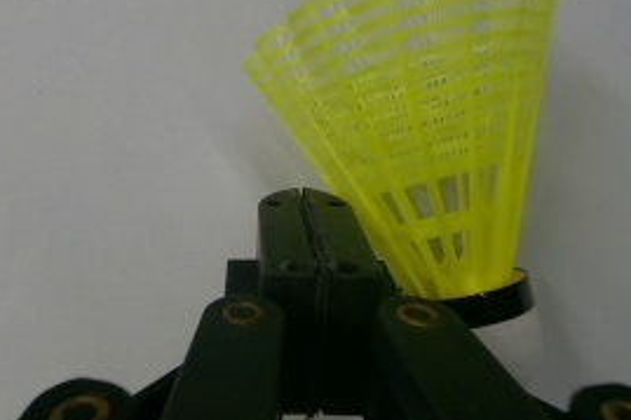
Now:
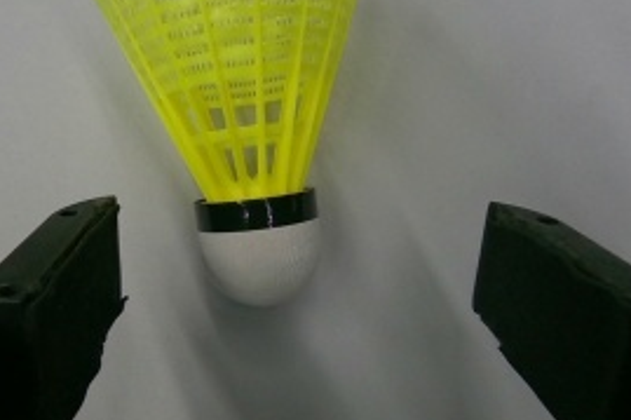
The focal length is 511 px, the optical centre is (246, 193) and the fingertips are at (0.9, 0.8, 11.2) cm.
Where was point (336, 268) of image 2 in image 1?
[561, 357]
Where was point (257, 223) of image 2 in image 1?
[484, 320]
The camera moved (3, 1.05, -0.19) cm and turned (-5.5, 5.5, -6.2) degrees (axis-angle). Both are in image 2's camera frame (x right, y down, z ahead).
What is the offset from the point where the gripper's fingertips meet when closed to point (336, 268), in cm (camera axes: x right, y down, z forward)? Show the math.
Match in image 1: (561, 357)
Lens distortion: small
Corrected for the turn = (561, 357) rotated by (5.5, -5.5, 6.2) degrees = (474, 325)
Disparity in x = 474 - 336 = 138 px
Pixels from centre = 474 - 246 = 228 px
Depth = (focal length * move right - pixels from centre * move ahead) / disparity = (511 * 3 - 228 * (-0.19)) / 138 = (1533 - (-43.32)) / 138 = 1576.32 / 138 = 11.4 cm
Right of the camera = (x - centre x) * depth / focal length = (336 - 246) * 11.4 / 511 = 2.0 cm
Down from the camera = (y - centre y) * depth / focal length = (268 - 193) * 11.4 / 511 = 1.7 cm
Offset = (right, down, depth) - fingertips = (2.0, 1.7, 11.4) - (0.9, 0.8, 11.2) = (1.1, 0.9, 0.2) cm
Between the fingers? yes
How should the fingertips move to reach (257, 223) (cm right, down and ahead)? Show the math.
Match in image 1: (484, 320)
Lens distortion: small
Corrected for the turn = (484, 320) rotated by (5.5, -5.5, 6.2) degrees = (411, 286)
Disparity in x = 411 - 257 = 154 px
Pixels from centre = 411 - 246 = 165 px
Depth = (focal length * move right - pixels from centre * move ahead) / disparity = (511 * 3 - 165 * (-0.19)) / 154 = (1533 - (-31.35)) / 154 = 1564.35 / 154 = 10.2 cm
Right of the camera = (x - centre x) * depth / focal length = (257 - 246) * 10.2 / 511 = 0.2 cm
Down from the camera = (y - centre y) * depth / focal length = (223 - 193) * 10.2 / 511 = 0.6 cm
Offset = (right, down, depth) - fingertips = (0.2, 0.6, 10.2) - (0.9, 0.8, 11.2) = (-0.7, -0.2, -1.0) cm
Between the fingers? yes
